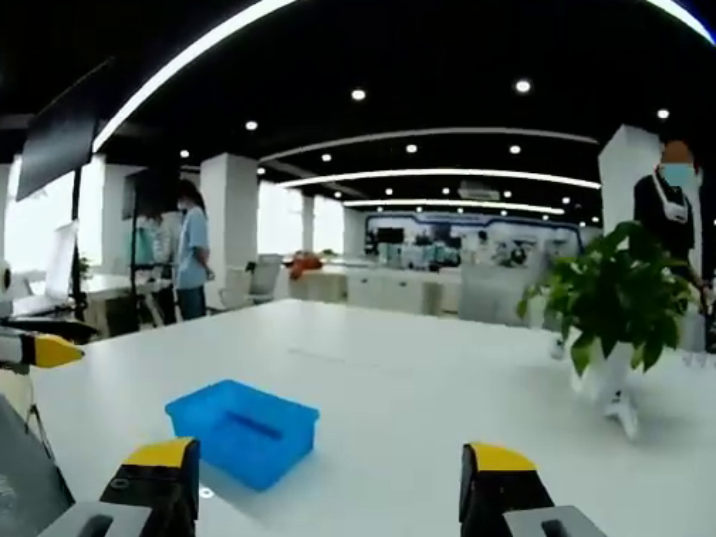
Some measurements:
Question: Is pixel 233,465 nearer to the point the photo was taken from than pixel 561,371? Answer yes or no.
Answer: Yes.

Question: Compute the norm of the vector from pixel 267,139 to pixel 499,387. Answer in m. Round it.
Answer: 3.99

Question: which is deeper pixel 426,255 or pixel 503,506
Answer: pixel 426,255

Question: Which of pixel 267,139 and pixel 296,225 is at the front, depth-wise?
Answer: pixel 267,139

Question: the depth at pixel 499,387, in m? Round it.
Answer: 0.51

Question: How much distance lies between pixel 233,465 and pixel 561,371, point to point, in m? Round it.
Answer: 0.68

